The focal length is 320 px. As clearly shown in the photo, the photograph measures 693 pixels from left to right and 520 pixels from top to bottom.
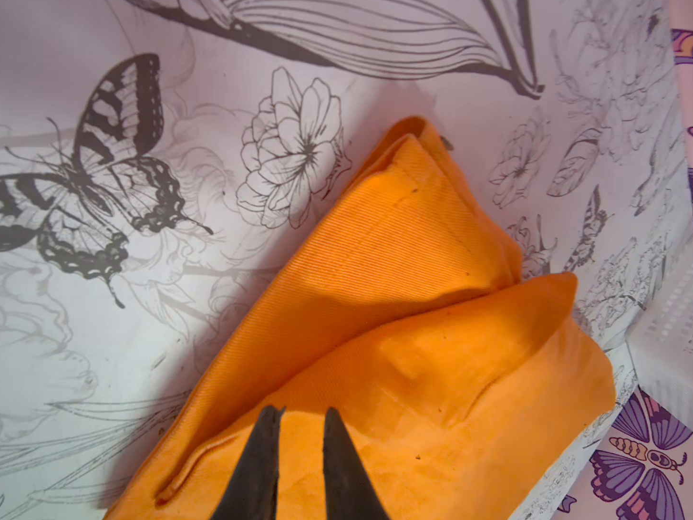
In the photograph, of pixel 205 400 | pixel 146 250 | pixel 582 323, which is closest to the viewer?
pixel 146 250

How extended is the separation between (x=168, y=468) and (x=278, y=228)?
11.5 cm

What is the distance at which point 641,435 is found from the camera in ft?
2.480

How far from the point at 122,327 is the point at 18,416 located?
49 millimetres

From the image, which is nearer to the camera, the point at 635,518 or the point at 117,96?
the point at 117,96

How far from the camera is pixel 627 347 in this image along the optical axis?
58.8 centimetres

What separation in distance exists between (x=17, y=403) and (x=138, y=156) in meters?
0.102

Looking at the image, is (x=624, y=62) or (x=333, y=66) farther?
(x=624, y=62)

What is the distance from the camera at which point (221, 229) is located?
0.132m

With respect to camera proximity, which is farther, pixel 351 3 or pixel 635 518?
pixel 635 518

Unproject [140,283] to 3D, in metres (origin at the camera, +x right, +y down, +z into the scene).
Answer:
(-0.084, 0.009, 0.121)

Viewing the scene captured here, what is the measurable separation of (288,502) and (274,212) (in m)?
0.160

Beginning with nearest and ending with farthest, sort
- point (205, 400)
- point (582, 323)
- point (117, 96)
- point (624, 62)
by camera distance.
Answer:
point (117, 96) → point (205, 400) → point (624, 62) → point (582, 323)

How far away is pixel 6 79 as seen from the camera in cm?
7.9

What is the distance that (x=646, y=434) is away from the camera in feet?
2.471

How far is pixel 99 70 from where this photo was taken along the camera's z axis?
9.0 centimetres

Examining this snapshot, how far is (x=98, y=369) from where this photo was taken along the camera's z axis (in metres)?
0.123

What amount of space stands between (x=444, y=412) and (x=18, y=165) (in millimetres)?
232

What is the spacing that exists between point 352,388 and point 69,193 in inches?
5.63

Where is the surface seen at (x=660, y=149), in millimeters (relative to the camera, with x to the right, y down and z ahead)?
(313, -107, 369)

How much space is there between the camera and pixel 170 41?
9.9cm

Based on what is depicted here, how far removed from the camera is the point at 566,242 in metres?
0.326

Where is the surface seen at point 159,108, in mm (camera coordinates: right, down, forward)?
(-67, -50, 104)
